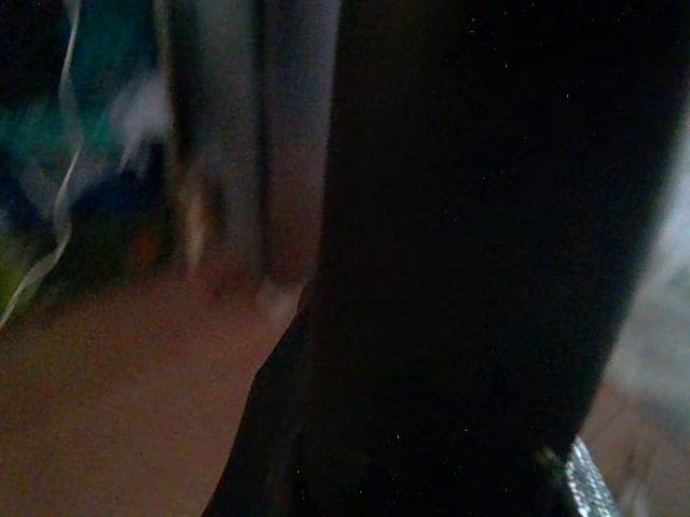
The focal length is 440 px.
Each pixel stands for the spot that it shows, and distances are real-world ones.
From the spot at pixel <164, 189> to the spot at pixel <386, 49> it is one hundred one centimetres.
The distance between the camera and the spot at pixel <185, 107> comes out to ninety-five centimetres.
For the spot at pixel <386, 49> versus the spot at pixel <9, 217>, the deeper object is the spot at pixel <9, 217>.
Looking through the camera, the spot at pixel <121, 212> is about ninety-two centimetres away.
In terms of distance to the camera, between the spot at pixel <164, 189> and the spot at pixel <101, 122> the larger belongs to the spot at pixel <164, 189>.
